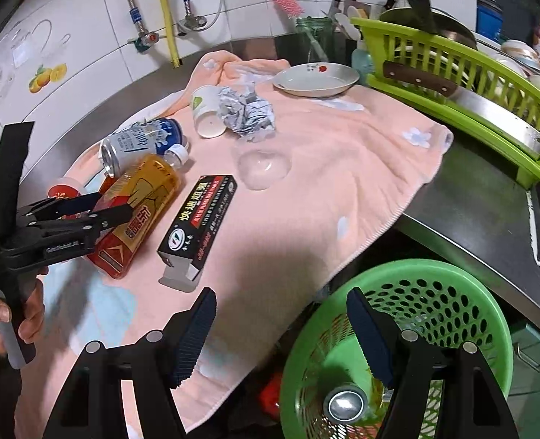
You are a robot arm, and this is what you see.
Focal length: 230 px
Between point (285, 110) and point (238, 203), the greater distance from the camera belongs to point (285, 110).
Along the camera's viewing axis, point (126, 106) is 41.6 centimeters out.
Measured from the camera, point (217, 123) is 33.3 centimeters away.
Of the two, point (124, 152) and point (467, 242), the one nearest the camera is point (467, 242).
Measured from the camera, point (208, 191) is 23.9 centimeters away.
